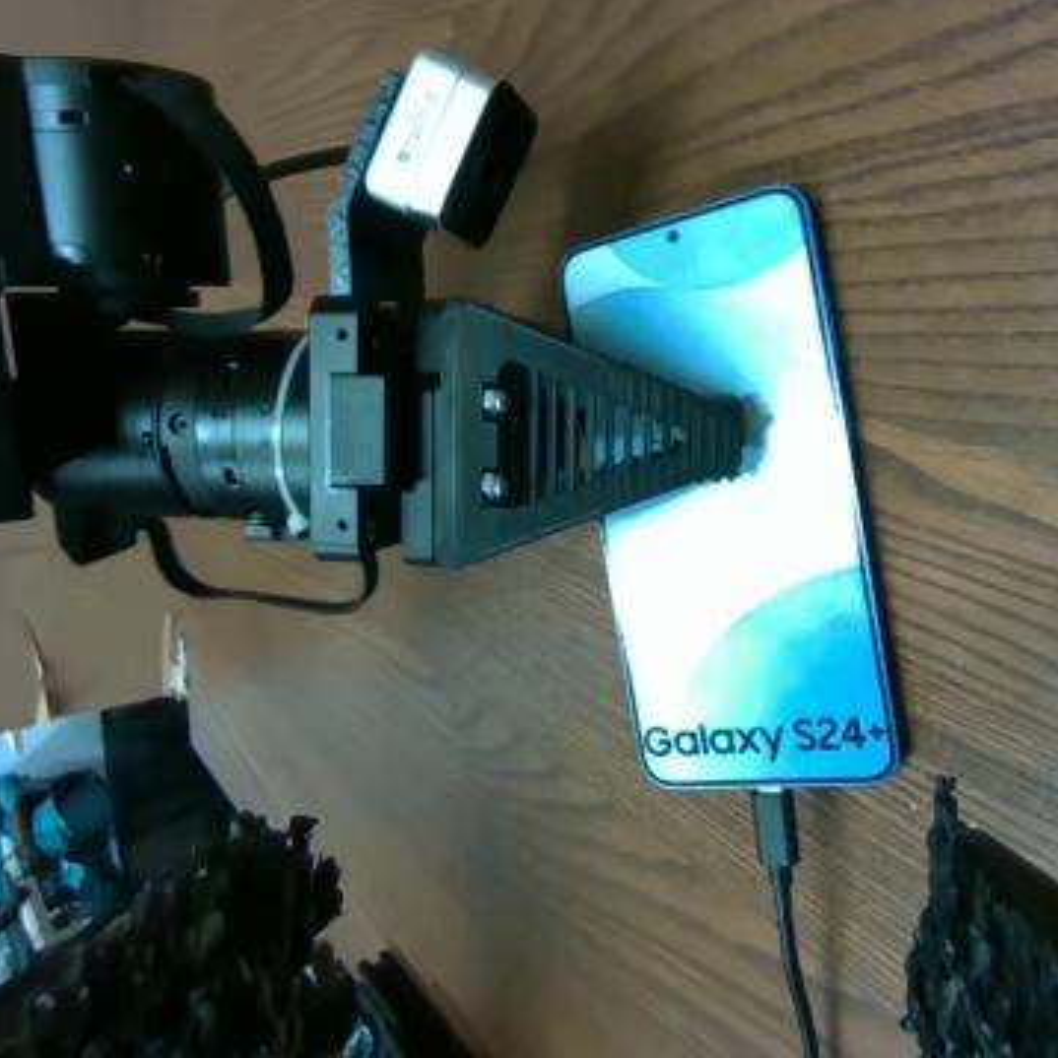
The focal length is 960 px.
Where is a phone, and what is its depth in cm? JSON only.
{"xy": [743, 583], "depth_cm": 27.0}
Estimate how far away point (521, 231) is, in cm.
35.3
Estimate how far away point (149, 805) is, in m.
3.104
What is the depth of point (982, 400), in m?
0.222
